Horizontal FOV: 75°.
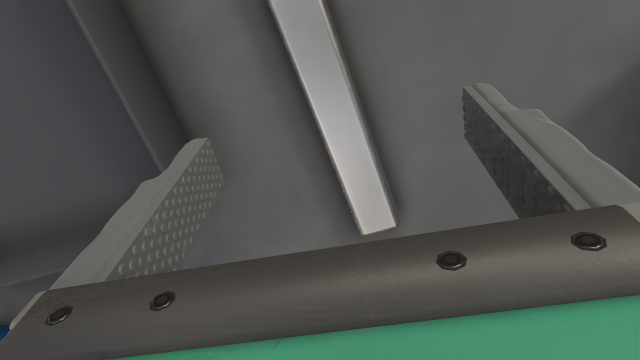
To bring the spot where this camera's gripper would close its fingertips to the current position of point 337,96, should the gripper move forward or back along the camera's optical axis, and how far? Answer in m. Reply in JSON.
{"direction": "forward", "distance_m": 0.067}

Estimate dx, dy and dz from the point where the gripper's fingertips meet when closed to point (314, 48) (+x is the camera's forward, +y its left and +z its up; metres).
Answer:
(0.055, 0.010, 0.057)

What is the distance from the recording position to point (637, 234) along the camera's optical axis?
63mm

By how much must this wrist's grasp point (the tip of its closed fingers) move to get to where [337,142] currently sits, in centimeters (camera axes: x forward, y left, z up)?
(8.1, -0.4, 0.5)

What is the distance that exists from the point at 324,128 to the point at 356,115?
22 mm

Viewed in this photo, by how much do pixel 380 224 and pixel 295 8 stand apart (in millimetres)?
152

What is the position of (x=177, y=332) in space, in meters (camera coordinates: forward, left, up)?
(0.067, 0.023, -0.024)

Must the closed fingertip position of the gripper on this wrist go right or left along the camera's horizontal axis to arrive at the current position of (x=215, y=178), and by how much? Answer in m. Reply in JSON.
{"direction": "left", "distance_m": 0.053}

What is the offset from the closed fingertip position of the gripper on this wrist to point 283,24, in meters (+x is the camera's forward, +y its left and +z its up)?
(0.049, 0.027, 0.068)

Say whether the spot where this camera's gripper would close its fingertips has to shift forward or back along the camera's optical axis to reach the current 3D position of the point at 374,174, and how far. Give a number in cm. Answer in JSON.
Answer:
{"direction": "forward", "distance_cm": 9.1}

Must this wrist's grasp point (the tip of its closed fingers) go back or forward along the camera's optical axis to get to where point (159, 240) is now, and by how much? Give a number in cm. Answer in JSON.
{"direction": "back", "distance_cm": 5.2}

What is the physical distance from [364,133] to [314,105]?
0.118 ft

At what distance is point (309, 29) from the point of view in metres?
0.235

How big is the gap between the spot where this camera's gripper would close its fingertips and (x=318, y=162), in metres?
0.109

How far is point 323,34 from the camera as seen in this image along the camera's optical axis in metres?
0.235

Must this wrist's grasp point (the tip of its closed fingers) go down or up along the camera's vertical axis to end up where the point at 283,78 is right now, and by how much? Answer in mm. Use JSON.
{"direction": "up", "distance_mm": 46}

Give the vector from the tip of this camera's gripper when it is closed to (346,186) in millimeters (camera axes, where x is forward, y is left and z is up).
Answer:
(96, -11, -23)

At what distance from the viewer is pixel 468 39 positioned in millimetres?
250

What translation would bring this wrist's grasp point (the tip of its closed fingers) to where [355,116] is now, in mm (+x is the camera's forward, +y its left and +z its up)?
(73, -15, 21)

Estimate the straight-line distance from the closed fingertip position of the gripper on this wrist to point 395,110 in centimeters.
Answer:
10.2
